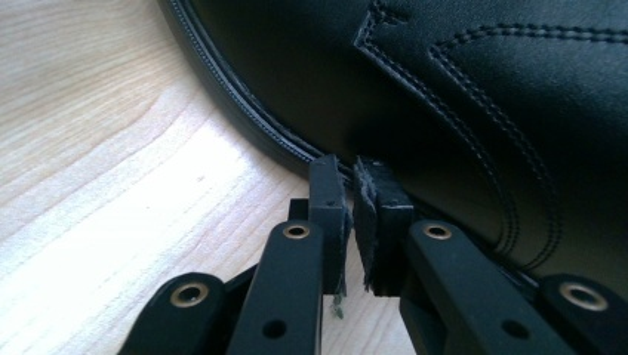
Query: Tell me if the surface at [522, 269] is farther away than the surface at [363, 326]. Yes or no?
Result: no
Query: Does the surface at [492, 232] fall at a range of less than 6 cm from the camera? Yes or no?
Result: no
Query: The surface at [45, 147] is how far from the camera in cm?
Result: 10.5
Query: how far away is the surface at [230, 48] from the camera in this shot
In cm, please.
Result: 11.6
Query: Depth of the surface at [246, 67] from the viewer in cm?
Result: 11.6
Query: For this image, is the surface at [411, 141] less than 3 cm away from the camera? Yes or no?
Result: no
